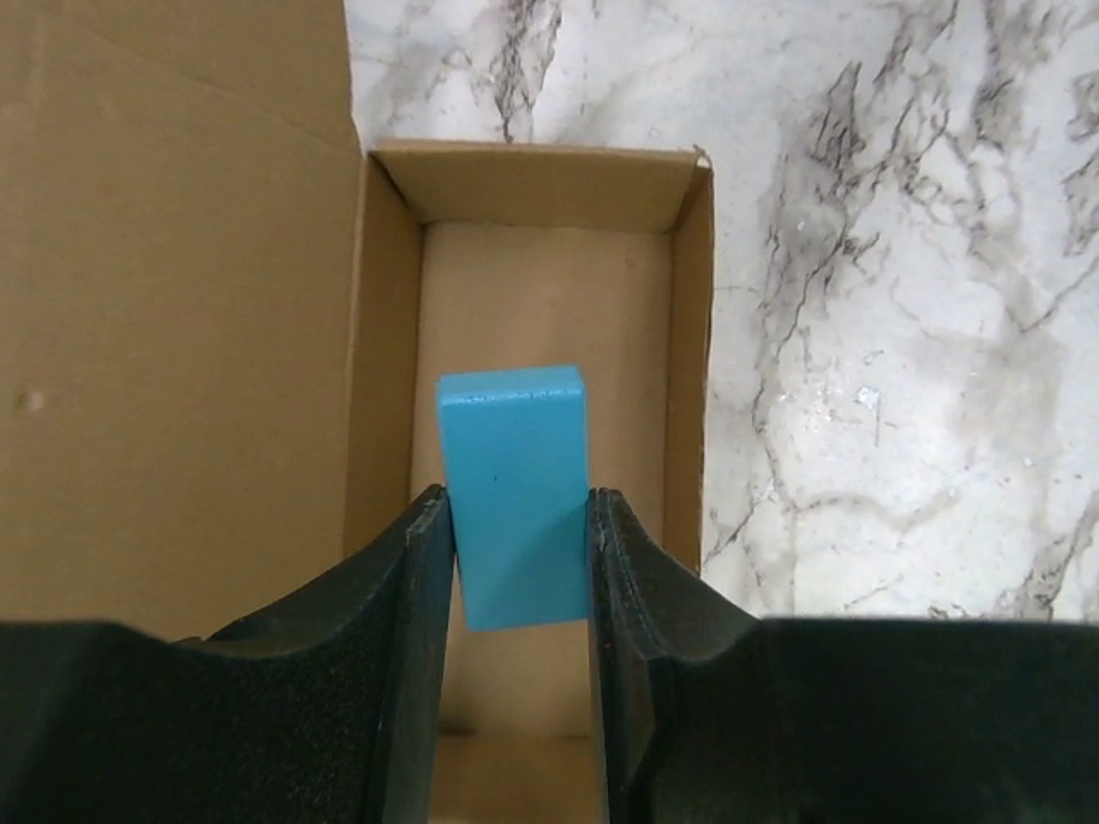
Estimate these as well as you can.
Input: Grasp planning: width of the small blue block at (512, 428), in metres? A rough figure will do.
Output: 0.03 m
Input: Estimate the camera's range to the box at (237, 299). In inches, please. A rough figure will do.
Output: 6 in
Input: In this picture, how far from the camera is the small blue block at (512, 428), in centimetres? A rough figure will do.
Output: 13 cm
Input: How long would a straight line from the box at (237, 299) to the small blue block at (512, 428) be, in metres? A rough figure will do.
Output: 0.08 m
